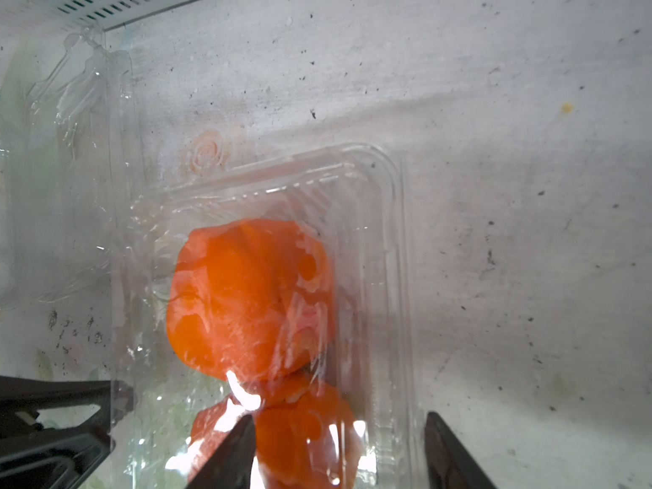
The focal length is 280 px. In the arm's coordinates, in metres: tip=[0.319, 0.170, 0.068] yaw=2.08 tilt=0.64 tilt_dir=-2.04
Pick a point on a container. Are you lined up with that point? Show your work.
Container: pixel (366, 371)
Spot straight below the gripper: (384, 372)
Offset right in the picture ≈ -0.011 m
Offset up in the picture ≈ -0.001 m
Picture right, in the arm's axes = (cos(yaw), sin(yaw)) = (cos(2.08), sin(2.08)) = (-0.487, 0.873)
Picture up, in the arm's axes = (-sin(yaw), cos(yaw)) = (-0.873, -0.487)
Move = offset right · picture right + offset up · picture up = -0.011 · (-0.487, 0.873) + (-0.001) · (-0.873, -0.487) = (0.006, -0.009) m
New position = tip + move = (0.319, 0.170) + (0.006, -0.009) = (0.325, 0.161) m
Distance to move = √(0.006² + (-0.009)²) = 0.011 m
Lined up (within 0.02 m)? 0.011 < 0.02, so yes
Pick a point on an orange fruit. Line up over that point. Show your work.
Orange fruit: pixel (251, 304)
Spot straight below the gripper: (384, 372)
Offset right in the picture ≈ -0.038 m
Offset up in the picture ≈ 0.036 m
Picture right, in the arm's axes = (cos(yaw), sin(yaw)) = (cos(2.08), sin(2.08)) = (-0.487, 0.873)
Picture up, in the arm's axes = (-sin(yaw), cos(yaw)) = (-0.873, -0.487)
Move = offset right · picture right + offset up · picture up = -0.038 · (-0.487, 0.873) + 0.036 · (-0.873, -0.487) = (-0.013, -0.051) m
New position = tip + move = (0.319, 0.170) + (-0.013, -0.051) = (0.306, 0.119) m
Distance to move = √((-0.013)² + (-0.051)²) = 0.053 m
Lined up to begin with (within 0.02 m)? 0.053 ≥ 0.02, so no
